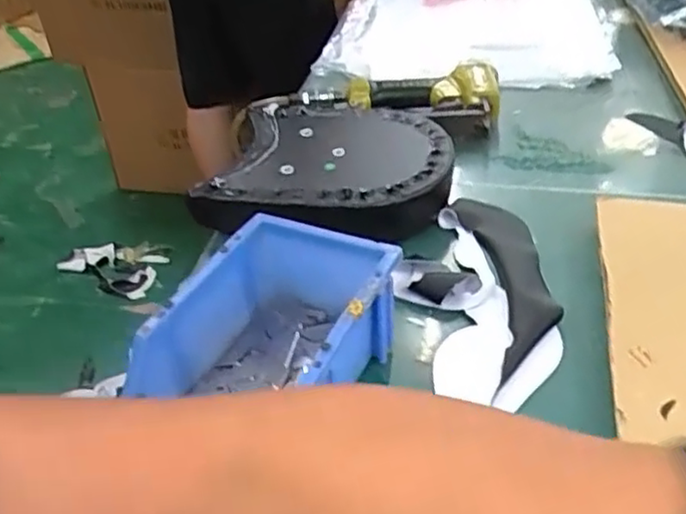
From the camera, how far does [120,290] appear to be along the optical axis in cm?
172.1

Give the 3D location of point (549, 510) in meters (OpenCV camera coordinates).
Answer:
(0.063, 0.077, 0.207)

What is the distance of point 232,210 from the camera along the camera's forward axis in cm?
60.1

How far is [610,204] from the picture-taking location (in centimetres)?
58.8

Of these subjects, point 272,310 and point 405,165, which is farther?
point 405,165

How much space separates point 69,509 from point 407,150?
47.8cm

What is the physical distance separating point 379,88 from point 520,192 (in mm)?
219

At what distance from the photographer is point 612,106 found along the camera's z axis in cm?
82.9

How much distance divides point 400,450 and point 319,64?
28.79 inches

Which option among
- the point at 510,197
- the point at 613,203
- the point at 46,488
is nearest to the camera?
the point at 46,488

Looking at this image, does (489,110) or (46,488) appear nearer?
(46,488)

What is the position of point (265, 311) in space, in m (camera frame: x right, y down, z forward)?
(-0.061, 0.044, 0.547)

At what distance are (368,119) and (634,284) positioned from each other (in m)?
0.301

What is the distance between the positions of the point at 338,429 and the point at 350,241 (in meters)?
0.263

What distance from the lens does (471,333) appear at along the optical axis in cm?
50.1

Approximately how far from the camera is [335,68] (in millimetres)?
878

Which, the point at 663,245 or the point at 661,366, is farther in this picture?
the point at 663,245

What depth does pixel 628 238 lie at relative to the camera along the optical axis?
547mm

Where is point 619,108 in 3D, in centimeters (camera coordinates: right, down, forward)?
(33.6, -18.1, 82.9)

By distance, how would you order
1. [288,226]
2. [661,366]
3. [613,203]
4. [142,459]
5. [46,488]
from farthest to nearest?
1. [613,203]
2. [288,226]
3. [661,366]
4. [142,459]
5. [46,488]

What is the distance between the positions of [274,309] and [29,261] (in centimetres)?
147.7

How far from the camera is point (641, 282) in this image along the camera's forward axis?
1.647 feet

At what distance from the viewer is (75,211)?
1948 mm
